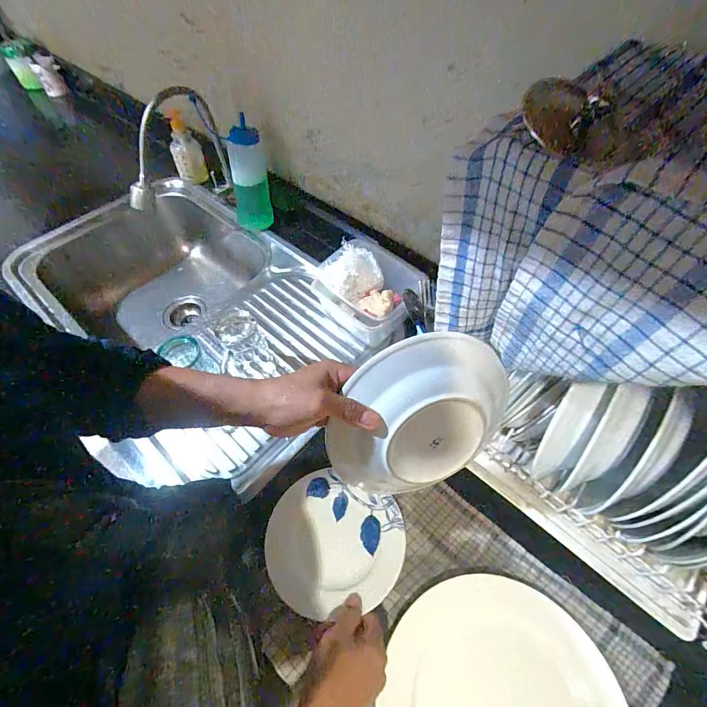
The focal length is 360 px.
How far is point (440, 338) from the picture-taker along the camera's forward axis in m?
0.363

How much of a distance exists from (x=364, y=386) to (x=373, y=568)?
10.59 inches

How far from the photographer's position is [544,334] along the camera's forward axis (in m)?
0.291

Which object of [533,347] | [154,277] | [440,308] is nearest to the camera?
[533,347]

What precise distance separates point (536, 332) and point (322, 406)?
0.197 meters

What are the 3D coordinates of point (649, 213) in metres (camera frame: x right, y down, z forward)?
(0.161, -0.076, 0.197)

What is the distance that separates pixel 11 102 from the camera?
150.5 centimetres

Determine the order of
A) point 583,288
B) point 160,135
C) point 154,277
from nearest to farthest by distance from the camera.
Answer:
point 583,288 → point 160,135 → point 154,277

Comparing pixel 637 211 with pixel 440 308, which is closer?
pixel 637 211

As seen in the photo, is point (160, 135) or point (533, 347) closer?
point (533, 347)

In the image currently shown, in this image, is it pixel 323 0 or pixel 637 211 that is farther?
pixel 323 0

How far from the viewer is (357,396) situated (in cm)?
36.8

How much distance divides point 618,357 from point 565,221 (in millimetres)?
100

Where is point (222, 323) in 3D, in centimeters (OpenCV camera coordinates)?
(-21.1, -4.9, 58.6)

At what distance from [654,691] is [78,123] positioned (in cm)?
219.1

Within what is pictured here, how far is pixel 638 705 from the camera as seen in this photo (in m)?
0.415

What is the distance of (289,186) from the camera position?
820 millimetres

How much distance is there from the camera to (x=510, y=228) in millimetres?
263

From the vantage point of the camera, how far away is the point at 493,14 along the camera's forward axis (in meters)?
0.417

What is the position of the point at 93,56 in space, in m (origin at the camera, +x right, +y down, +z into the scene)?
(-0.754, -0.861, 1.051)

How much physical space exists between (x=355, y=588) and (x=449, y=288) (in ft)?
1.270

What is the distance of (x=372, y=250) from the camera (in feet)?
2.218

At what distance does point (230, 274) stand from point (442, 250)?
89.8cm
